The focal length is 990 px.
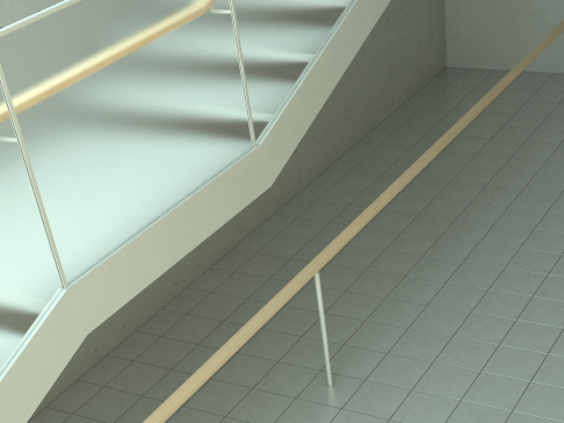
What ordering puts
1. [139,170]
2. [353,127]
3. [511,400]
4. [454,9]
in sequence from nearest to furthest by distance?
[139,170] < [511,400] < [353,127] < [454,9]

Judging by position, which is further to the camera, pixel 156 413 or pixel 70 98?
pixel 156 413

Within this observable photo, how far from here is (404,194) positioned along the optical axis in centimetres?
857

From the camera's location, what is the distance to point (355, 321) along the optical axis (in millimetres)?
6815

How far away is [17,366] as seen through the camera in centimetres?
396

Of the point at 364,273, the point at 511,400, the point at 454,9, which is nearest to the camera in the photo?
the point at 511,400

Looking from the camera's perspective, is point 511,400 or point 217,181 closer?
point 217,181

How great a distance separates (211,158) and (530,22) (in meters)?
6.58

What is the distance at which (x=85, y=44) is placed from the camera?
4.21 meters

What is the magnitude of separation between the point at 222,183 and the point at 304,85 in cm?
90

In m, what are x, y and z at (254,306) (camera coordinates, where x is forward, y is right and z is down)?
(7.19, -0.20, 0.68)

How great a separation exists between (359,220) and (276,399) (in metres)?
1.22

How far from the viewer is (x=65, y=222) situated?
13.7 ft

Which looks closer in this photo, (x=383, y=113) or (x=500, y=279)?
(x=500, y=279)

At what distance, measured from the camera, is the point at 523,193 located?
8288mm

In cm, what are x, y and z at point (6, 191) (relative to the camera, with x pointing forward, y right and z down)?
(389, -104, -6)

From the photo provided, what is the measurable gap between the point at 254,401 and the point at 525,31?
6145mm

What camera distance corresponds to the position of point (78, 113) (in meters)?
4.20

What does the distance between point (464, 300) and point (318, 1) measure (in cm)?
230

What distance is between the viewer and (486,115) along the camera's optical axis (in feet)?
32.7

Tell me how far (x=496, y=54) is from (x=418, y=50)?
0.93m

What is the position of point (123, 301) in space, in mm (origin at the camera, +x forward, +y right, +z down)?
(4496, -714, 407)

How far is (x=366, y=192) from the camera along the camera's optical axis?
8719mm
